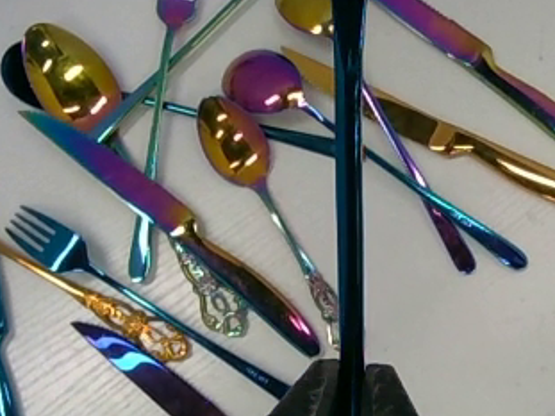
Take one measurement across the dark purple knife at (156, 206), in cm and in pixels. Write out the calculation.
Real size ≈ 19.8 cm
Edges: (50, 116), (319, 343)
Size in the image = sqrt((319 - 50)^2 + (343 - 116)^2) = 352 px
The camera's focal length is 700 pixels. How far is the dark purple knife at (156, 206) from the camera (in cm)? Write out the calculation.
Depth = focal length * real size / size in the image = 700 * 19.8 / 352 = 39.4 cm
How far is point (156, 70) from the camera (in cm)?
40.8
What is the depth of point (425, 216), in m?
0.398
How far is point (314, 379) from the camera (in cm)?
13.3
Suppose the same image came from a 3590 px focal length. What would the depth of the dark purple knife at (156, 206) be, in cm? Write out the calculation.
Depth = focal length * real size / size in the image = 3590 * 19.8 / 352 = 201.9 cm
